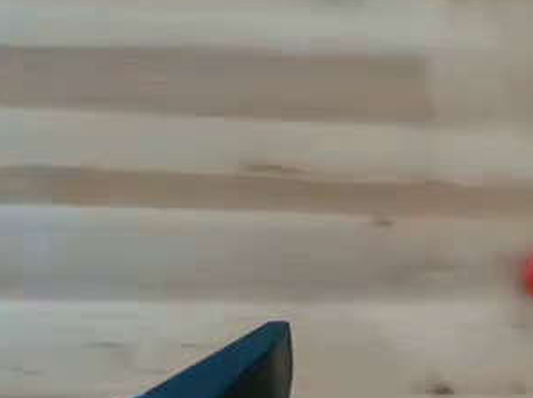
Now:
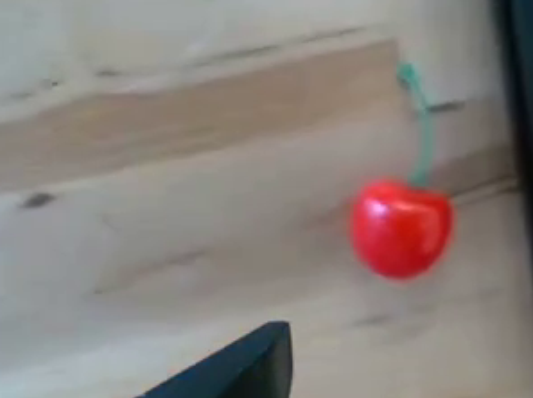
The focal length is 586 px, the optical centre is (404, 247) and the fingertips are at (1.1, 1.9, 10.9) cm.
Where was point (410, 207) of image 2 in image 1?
out of view
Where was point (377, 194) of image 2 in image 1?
out of view
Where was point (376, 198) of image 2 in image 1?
out of view
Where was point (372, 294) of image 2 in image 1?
[523, 309]
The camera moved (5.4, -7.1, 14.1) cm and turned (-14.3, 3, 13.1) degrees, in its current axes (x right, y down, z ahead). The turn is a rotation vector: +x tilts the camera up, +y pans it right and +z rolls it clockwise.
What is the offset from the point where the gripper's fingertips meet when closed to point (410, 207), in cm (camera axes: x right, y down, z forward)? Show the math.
Same point in image 1: out of view, so can't triangulate
Estimated depth ≈ 15.3 cm
Right of the camera = (x - centre x) · depth / focal length = (410 - 404) · 15.3 / 586 = 0.2 cm
Down from the camera = (y - centre y) · depth / focal length = (207 - 247) · 15.3 / 586 = -1.0 cm
Offset = (right, down, depth) - fingertips = (0.2, -1.0, 15.3) - (1.1, 1.9, 10.9) = (-0.9, -2.9, 4.4) cm
Would the fingertips close on that exact spot? no
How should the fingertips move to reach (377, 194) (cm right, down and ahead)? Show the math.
Same point in image 1: out of view, so can't triangulate
Estimated depth ≈ 15.4 cm
Right of the camera = (x - centre x) · depth / focal length = (377 - 404) · 15.4 / 586 = -0.7 cm
Down from the camera = (y - centre y) · depth / focal length = (194 - 247) · 15.4 / 586 = -1.4 cm
Offset = (right, down, depth) - fingertips = (-0.7, -1.4, 15.4) - (1.1, 1.9, 10.9) = (-1.8, -3.3, 4.5) cm
Would the fingertips close on that exact spot? no
